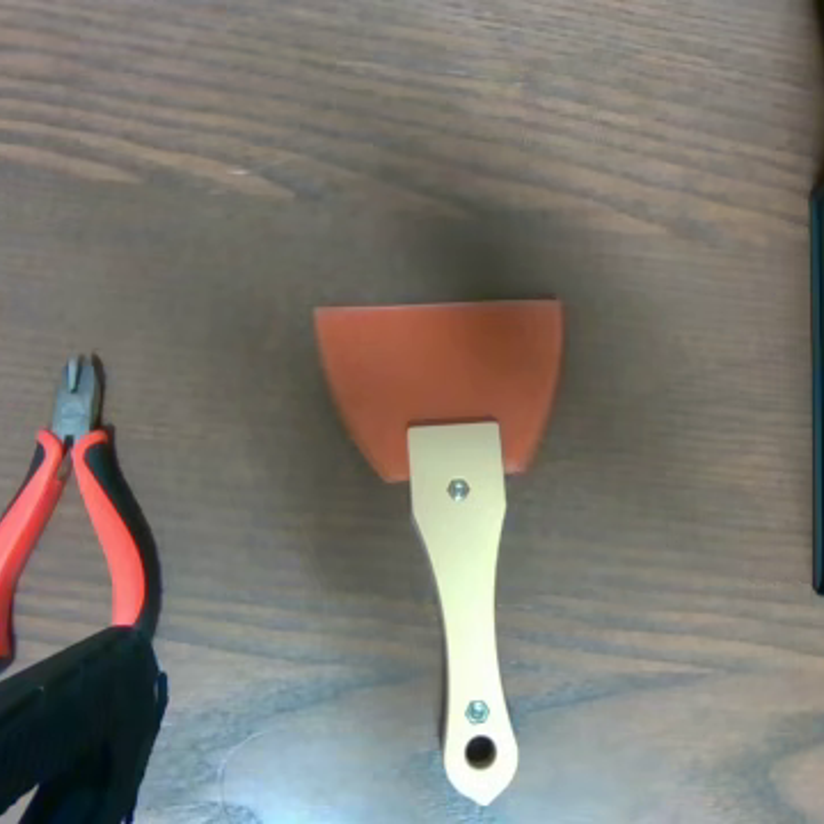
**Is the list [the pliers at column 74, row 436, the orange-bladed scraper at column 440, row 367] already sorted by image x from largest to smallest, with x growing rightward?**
no

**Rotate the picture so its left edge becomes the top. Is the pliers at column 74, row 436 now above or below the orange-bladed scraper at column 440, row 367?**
above

